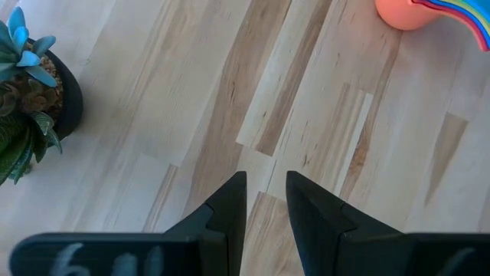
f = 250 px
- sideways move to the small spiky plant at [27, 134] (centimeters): left by 17
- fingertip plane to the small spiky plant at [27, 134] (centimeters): 7
